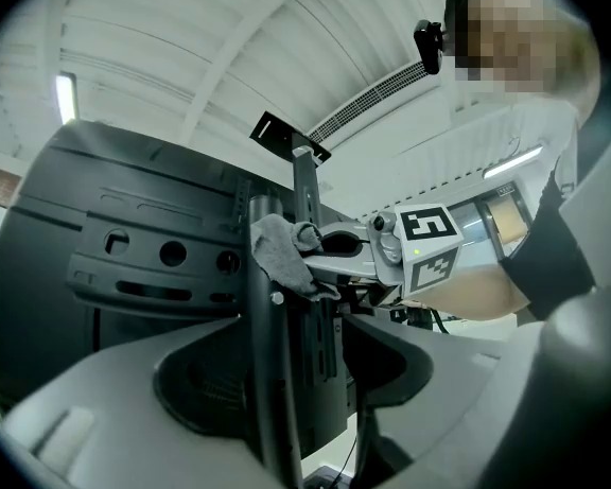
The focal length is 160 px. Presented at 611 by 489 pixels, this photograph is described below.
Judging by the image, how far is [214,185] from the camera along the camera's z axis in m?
0.297

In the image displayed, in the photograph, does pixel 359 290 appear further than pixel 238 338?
Yes

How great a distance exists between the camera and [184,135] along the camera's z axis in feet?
3.573

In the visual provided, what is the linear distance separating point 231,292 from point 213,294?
2.2 centimetres

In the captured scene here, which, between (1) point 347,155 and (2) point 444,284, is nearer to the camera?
(2) point 444,284

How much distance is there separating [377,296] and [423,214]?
0.371 feet

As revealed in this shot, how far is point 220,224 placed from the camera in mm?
197

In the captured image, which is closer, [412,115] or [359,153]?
[412,115]

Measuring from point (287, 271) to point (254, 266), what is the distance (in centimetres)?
3.8

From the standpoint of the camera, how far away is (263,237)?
0.178 m

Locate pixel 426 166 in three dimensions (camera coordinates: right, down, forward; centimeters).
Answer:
(185.5, -117.3, 196.6)

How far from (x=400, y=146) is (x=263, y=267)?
1.824m

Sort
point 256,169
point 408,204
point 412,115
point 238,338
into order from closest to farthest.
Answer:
point 238,338 < point 412,115 < point 256,169 < point 408,204

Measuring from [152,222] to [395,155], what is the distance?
6.389ft

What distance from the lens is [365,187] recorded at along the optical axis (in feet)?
8.037

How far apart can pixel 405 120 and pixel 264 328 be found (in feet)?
5.564

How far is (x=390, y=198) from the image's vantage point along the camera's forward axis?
2.842 m

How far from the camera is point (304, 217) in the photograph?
30.5 centimetres

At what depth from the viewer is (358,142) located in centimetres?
128.6

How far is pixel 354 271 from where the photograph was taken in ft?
0.563

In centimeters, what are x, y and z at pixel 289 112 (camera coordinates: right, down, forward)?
(-13.8, -120.2, 120.5)

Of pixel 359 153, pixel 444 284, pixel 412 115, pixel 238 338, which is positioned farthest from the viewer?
pixel 359 153

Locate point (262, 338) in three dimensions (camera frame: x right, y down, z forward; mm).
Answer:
(-43, 96, 146)
